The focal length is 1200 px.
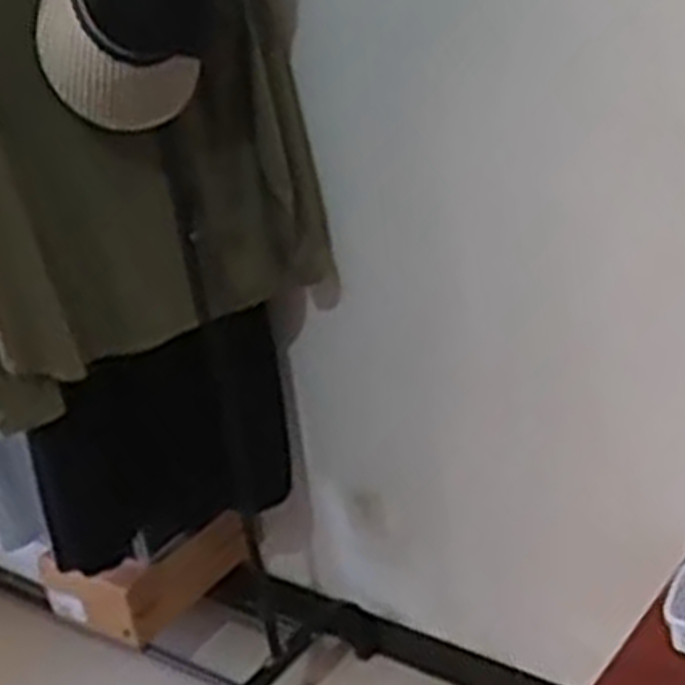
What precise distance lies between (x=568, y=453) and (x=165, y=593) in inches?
27.82

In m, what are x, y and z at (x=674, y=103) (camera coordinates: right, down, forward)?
(0.360, -0.259, 1.275)

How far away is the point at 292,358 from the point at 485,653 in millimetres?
575

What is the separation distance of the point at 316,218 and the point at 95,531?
21.98 inches

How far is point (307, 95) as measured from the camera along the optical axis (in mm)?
1655

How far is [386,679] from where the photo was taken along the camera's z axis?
2.049 meters

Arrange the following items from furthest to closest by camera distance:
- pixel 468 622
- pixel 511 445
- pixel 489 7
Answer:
pixel 468 622 > pixel 511 445 > pixel 489 7

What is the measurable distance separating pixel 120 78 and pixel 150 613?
0.905 meters

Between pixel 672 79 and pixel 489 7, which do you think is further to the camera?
pixel 489 7

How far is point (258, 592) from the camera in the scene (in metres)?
2.037

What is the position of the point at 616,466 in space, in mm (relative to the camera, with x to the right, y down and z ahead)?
(384, 174, 1663)

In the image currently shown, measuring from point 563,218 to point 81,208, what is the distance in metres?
0.617

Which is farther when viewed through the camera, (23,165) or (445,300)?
(445,300)

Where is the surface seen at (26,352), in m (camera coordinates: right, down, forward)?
(-0.409, 0.012, 1.595)

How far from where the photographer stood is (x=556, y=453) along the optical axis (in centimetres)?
172.9

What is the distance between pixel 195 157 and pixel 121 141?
0.497 ft

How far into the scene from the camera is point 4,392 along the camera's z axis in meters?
1.623

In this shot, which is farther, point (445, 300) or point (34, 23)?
point (445, 300)

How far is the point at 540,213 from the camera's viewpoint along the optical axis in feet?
5.088

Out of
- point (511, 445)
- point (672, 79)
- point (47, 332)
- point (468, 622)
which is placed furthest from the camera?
point (468, 622)

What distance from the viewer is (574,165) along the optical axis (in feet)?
4.789

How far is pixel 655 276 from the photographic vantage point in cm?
145.3

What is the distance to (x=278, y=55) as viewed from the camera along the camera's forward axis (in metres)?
1.621
